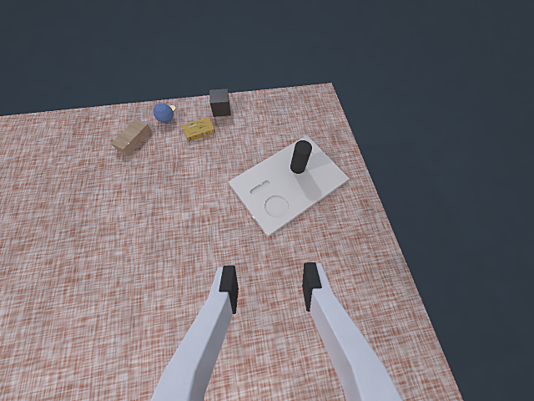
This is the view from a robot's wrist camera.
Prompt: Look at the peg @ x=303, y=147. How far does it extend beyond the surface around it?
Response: Approximately 2.5 inches

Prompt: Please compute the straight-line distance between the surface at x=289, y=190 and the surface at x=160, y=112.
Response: Approximately 12.2 inches

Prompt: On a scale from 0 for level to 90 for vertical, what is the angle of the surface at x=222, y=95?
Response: Approximately 0 deg

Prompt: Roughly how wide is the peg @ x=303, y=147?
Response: Approximately 1.2 inches

